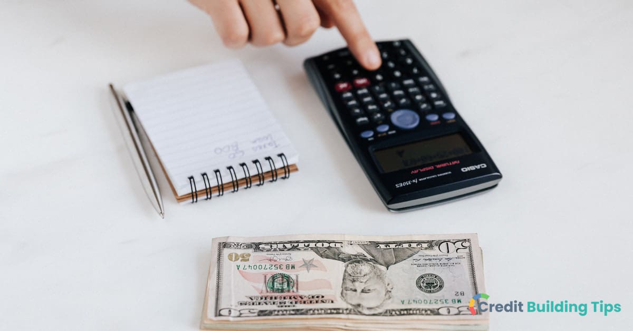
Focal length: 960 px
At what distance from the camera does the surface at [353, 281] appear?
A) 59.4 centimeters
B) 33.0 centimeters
A
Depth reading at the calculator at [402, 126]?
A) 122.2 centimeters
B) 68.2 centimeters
B
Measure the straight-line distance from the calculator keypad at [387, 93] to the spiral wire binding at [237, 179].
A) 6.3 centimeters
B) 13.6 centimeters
B
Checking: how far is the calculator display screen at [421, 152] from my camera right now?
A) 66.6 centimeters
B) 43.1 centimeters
A
